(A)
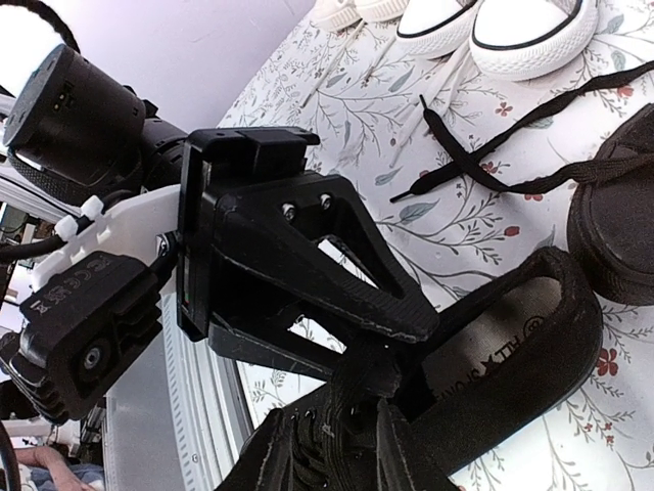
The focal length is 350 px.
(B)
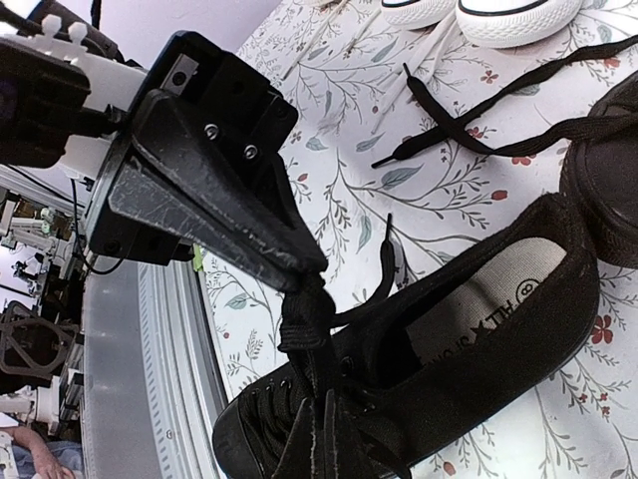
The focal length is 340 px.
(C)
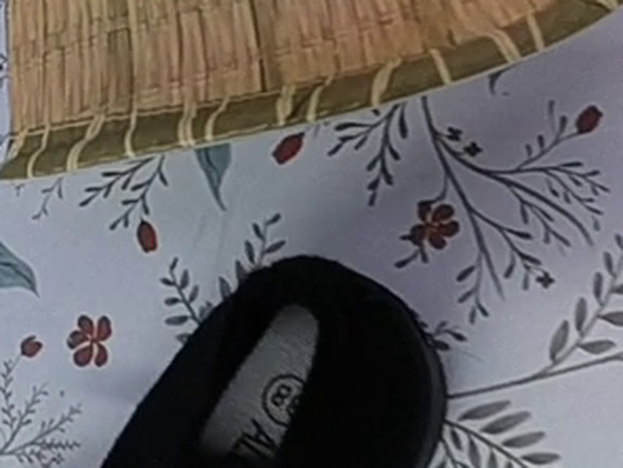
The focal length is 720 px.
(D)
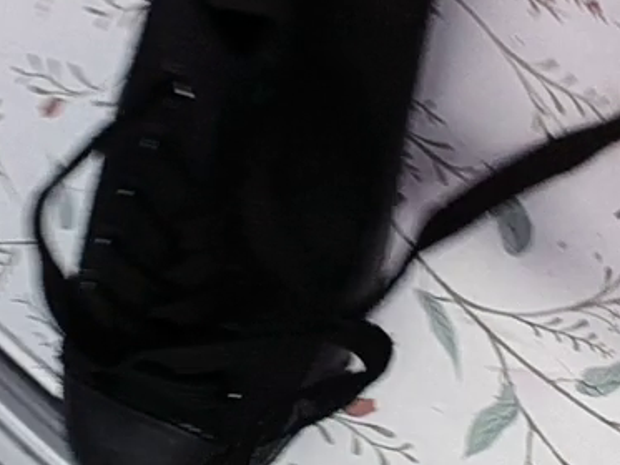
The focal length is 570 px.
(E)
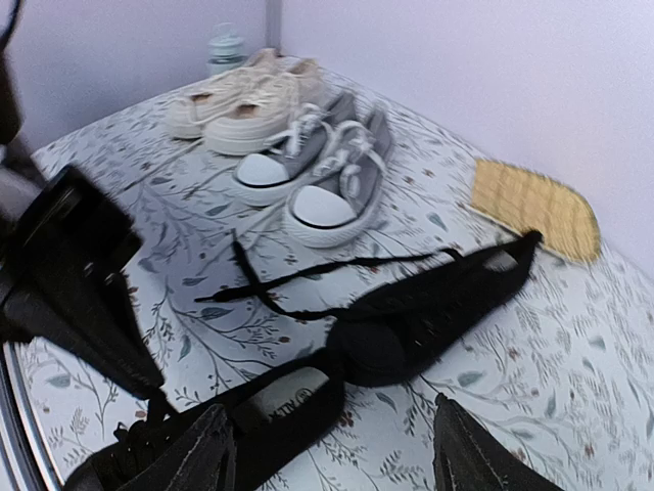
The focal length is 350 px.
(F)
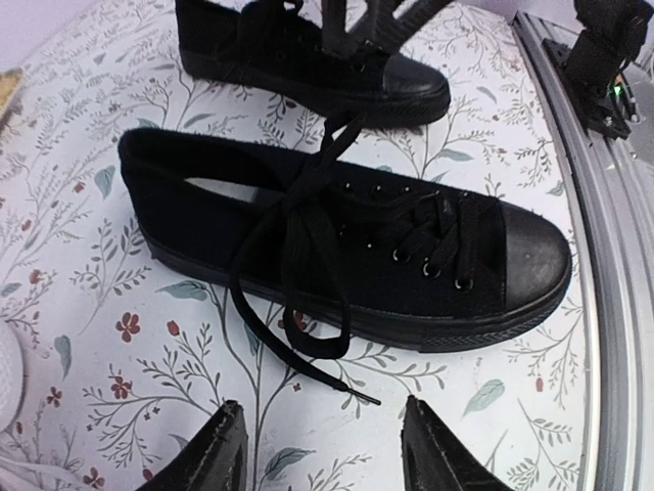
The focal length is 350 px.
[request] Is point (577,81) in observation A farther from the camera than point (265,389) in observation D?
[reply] yes
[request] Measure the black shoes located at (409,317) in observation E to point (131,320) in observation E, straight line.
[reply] 8.2 inches
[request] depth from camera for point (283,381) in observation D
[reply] 5.9 inches
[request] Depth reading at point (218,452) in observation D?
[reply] 6.0 inches
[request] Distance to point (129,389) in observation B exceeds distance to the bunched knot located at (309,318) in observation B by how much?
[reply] 12.5 inches
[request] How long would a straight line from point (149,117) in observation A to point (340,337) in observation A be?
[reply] 6.7 inches
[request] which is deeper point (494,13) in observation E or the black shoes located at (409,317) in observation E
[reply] point (494,13) in observation E
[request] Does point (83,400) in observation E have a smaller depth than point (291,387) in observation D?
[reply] no
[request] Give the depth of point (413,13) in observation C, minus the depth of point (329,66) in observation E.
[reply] -20.8 inches
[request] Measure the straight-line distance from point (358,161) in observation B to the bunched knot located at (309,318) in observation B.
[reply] 7.3 inches
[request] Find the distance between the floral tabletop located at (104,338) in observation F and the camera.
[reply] 6.7 inches
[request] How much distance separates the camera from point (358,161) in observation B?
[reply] 9.9 inches
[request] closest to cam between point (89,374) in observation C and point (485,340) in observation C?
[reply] point (485,340) in observation C
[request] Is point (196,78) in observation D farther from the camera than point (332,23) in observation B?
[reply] no
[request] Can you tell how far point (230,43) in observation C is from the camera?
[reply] 7.8 inches
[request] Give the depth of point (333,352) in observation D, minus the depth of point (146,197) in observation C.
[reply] -2.3 inches
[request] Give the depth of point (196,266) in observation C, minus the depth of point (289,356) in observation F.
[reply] 1.5 inches
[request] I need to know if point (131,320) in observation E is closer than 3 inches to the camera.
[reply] no
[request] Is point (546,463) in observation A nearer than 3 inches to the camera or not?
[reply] no
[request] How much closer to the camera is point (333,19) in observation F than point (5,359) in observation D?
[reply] 3.1 inches
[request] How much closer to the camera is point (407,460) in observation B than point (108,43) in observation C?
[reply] 3.1 inches
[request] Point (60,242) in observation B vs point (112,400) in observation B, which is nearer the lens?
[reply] point (112,400) in observation B
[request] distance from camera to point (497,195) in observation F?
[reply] 9.0 inches
